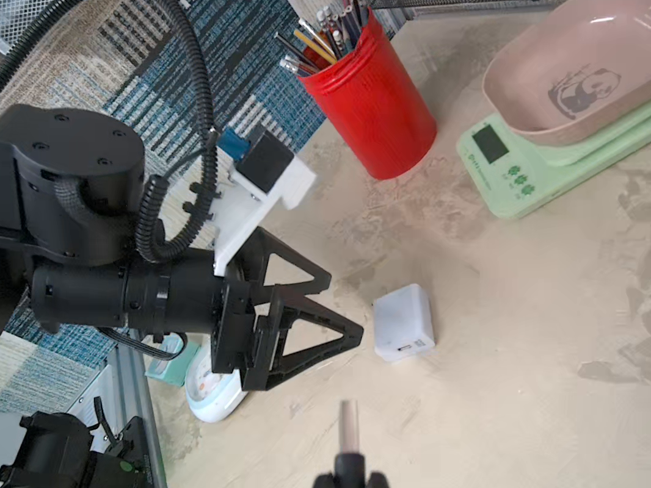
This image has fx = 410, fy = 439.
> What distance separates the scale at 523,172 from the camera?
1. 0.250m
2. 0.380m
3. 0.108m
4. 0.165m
2
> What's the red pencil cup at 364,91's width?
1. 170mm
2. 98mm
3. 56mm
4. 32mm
2
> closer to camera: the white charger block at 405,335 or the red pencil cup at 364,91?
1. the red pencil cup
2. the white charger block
2
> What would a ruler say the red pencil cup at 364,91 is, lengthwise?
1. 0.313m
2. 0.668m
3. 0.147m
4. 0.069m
3
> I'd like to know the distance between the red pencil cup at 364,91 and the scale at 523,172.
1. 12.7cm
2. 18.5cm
2
